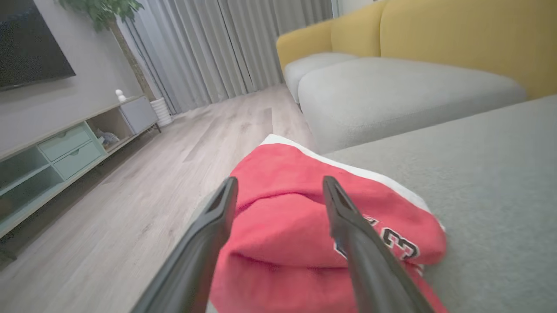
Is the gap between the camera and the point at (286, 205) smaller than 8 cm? No.
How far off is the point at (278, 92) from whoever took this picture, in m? The point at (278, 92) sits about 2.858 m away.
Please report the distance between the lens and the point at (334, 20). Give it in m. 2.246 m.
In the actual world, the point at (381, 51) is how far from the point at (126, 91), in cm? Roughly 292.7 cm.
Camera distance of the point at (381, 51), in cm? Roughly 141.3 cm from the viewpoint.
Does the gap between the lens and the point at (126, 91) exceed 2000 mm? Yes.
